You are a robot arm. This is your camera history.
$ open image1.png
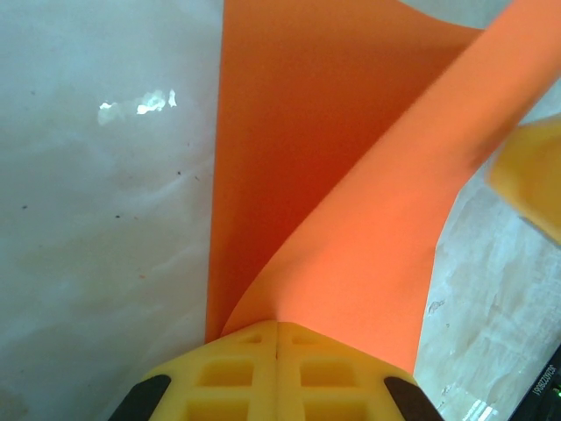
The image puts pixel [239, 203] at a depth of 8 centimetres.
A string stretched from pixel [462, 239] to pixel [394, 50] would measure 10 centimetres.
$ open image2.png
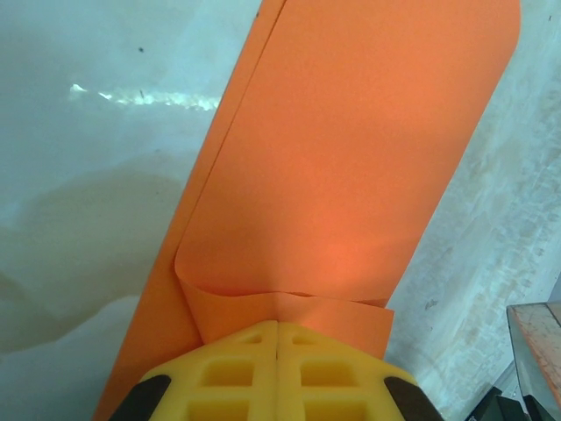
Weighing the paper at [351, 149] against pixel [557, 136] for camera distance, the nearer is the paper at [351, 149].
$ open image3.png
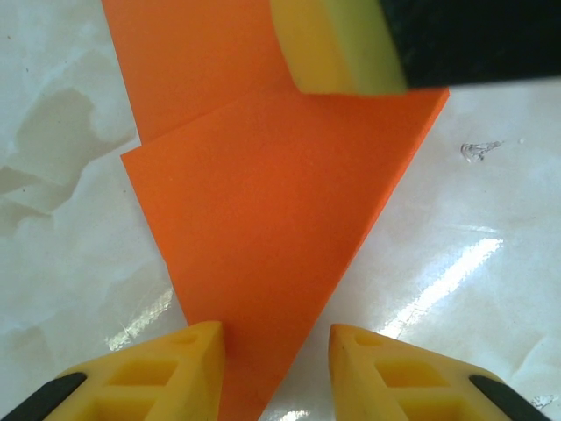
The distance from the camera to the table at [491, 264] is 11 centimetres.
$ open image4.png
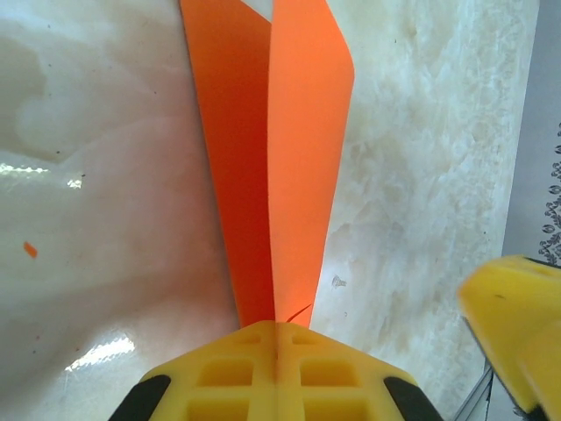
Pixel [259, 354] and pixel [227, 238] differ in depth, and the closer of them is pixel [259, 354].
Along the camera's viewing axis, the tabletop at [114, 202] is 9 centimetres out.
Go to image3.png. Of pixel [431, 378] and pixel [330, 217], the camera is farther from pixel [330, 217].
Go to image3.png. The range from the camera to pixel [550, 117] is 11 centimetres.
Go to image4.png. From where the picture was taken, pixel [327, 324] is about 18 centimetres away.
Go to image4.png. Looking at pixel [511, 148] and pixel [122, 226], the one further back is pixel [511, 148].
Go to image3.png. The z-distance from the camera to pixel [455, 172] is 11 centimetres.
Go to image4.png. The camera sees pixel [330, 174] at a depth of 16 centimetres.
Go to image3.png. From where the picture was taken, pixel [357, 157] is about 10 centimetres away.
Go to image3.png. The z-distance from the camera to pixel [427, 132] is 11 centimetres.
